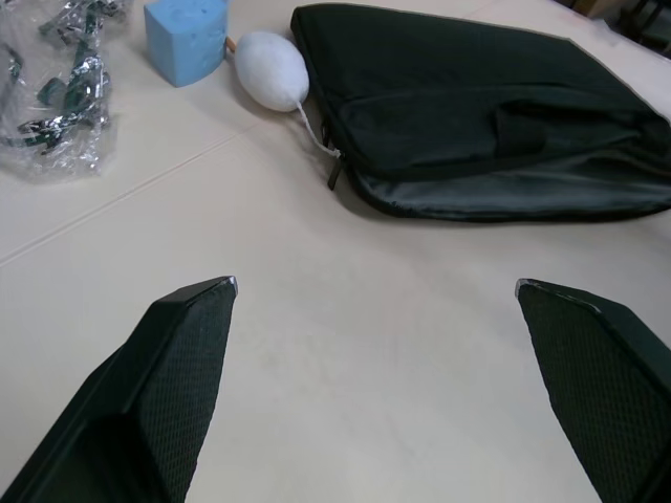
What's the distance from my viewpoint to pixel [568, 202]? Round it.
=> about 13 inches
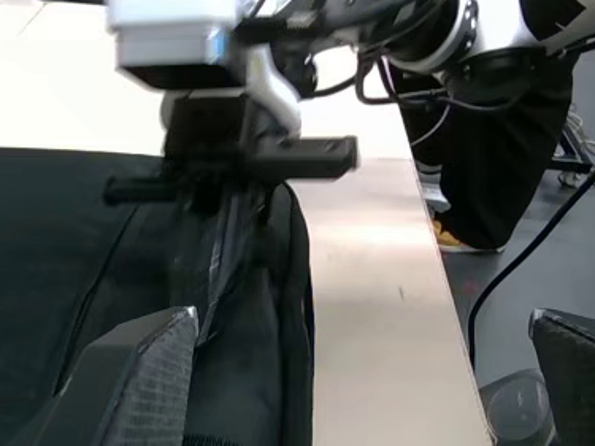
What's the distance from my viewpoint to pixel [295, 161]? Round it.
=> about 11 inches
